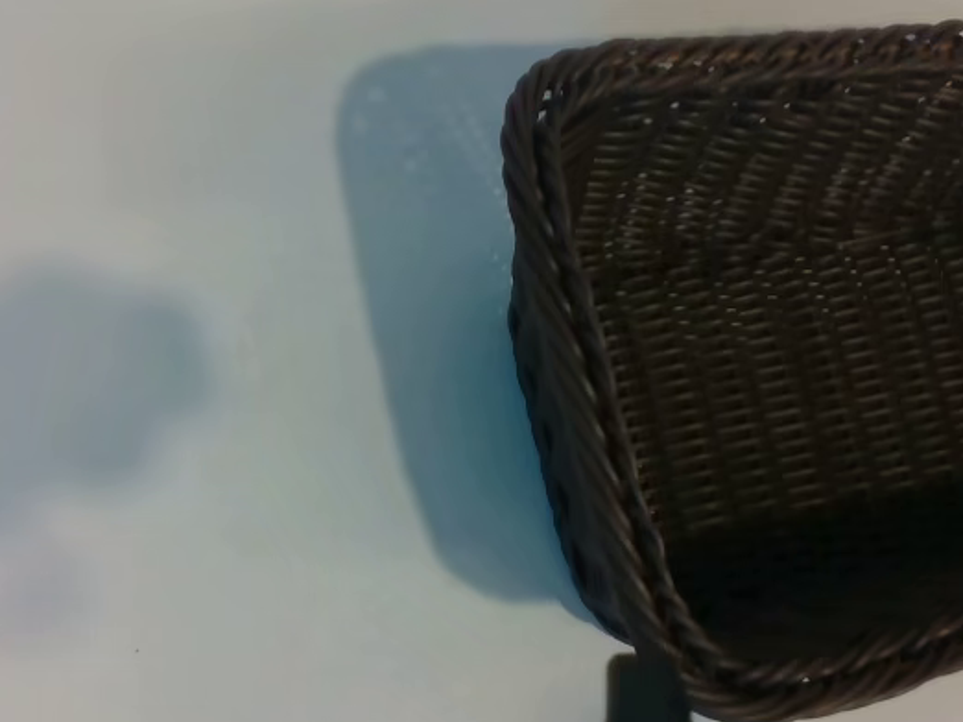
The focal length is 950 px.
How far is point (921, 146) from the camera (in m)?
0.390
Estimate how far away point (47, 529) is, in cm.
32.4
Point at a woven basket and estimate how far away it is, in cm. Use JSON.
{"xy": [792, 318], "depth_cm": 41.1}
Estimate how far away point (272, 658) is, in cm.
33.9
